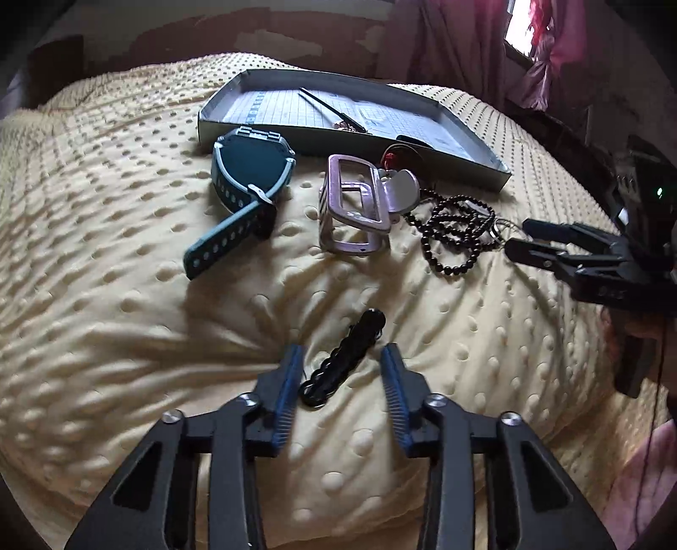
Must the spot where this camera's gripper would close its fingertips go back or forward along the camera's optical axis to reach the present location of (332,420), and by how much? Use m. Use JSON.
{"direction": "back", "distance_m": 0.038}

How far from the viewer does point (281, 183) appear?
0.434 ft

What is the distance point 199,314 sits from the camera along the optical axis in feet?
0.307

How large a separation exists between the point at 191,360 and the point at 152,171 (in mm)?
143

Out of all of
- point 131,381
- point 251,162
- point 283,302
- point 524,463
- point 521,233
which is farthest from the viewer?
point 521,233

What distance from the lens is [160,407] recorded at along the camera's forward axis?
74 mm

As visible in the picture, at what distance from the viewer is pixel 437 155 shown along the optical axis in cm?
21.4

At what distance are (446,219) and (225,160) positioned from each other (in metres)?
0.165

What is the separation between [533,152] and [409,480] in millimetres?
609

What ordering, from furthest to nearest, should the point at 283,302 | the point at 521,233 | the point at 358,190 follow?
1. the point at 521,233
2. the point at 358,190
3. the point at 283,302

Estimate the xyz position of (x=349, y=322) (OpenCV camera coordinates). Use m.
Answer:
(0.005, 0.018, 0.122)

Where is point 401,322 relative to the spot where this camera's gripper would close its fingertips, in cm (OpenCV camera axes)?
(3.1, -1.6, -0.3)

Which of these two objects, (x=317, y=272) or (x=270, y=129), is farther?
(x=270, y=129)

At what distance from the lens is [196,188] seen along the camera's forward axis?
0.446 feet

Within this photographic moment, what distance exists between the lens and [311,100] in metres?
0.291

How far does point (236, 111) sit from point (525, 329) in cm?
35.4

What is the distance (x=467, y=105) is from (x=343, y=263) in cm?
58.5

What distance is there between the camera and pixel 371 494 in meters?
0.080

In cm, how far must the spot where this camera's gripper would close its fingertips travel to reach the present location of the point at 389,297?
3.9

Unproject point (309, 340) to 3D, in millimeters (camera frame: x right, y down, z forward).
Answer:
(-13, 24, 112)

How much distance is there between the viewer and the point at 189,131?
202 mm

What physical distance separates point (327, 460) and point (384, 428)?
1.06 inches

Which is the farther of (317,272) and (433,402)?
(317,272)

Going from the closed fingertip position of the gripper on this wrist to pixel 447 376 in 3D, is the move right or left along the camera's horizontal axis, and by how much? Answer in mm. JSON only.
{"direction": "right", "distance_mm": 51}

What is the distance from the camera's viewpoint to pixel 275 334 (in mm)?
107

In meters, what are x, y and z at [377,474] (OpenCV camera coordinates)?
(0.015, 0.076, 0.084)

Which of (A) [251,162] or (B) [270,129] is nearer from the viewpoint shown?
(A) [251,162]
